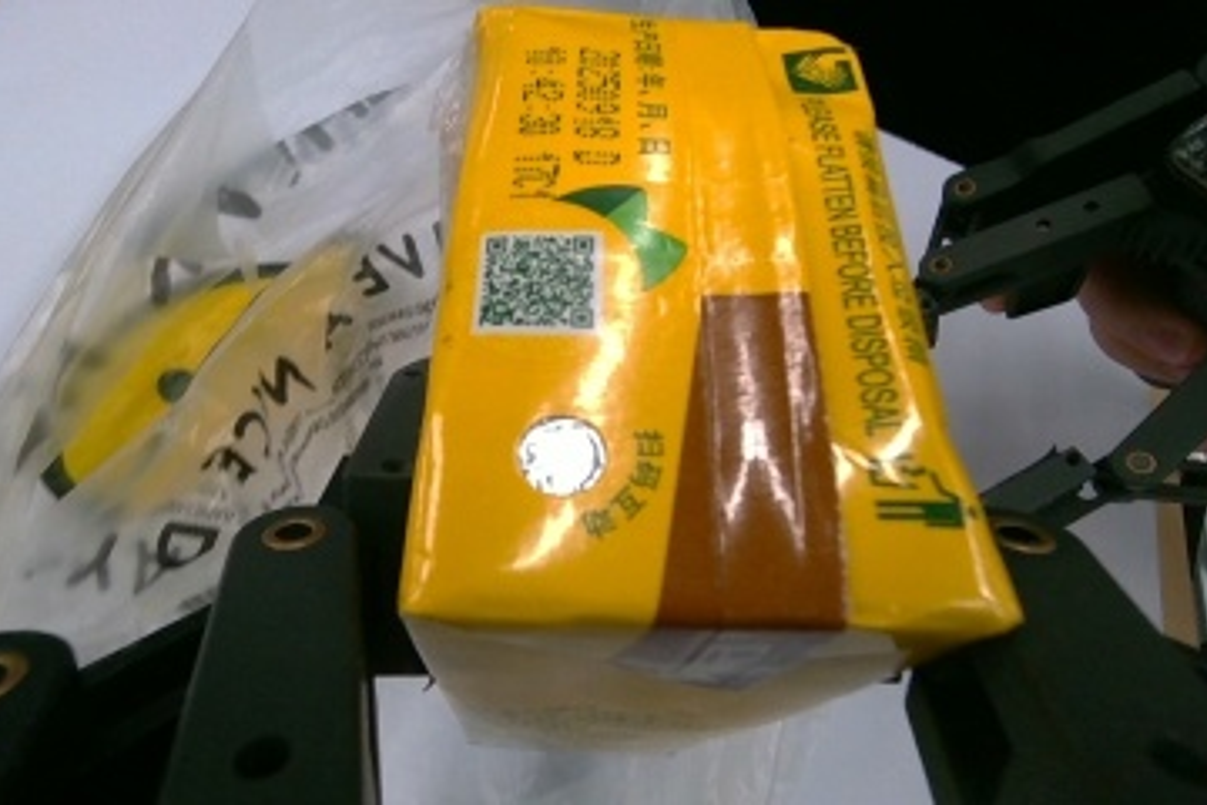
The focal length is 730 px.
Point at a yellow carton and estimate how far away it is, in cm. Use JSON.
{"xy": [702, 548], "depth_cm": 6.2}
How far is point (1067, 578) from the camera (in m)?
0.069
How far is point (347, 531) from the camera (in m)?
0.078
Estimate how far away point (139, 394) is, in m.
0.206
